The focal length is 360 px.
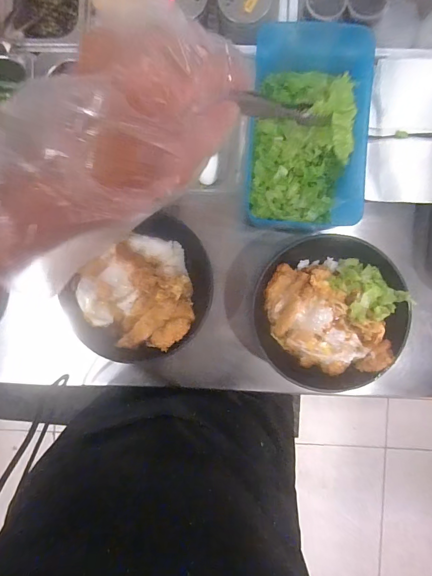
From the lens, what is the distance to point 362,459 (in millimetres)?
1277

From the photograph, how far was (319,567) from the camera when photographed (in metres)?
1.250

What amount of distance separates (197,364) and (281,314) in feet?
0.470

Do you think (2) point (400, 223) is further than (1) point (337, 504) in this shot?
No

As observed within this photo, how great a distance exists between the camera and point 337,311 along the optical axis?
0.414 meters

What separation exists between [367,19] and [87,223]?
467 millimetres

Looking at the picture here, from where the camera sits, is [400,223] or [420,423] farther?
[420,423]

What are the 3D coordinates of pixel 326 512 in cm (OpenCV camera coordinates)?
(39.7, 80.3, 127.3)

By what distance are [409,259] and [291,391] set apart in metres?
0.247

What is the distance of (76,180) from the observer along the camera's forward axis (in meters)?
0.162

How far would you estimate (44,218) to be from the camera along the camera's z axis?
164mm

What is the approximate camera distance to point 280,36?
1.380 ft

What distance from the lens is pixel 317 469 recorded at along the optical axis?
127.3 centimetres

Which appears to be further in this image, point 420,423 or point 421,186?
point 420,423

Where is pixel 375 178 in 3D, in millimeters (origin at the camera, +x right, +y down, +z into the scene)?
(194, -133, 433)

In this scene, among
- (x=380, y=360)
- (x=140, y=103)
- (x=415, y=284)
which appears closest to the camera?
(x=140, y=103)

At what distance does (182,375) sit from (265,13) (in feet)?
1.507

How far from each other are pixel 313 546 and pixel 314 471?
256mm

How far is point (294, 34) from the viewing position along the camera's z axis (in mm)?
415

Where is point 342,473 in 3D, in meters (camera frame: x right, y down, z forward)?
(0.456, 0.667, 1.280)

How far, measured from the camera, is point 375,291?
0.420 m

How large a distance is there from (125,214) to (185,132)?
0.051 metres

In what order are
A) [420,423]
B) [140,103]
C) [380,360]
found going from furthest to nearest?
[420,423] → [380,360] → [140,103]
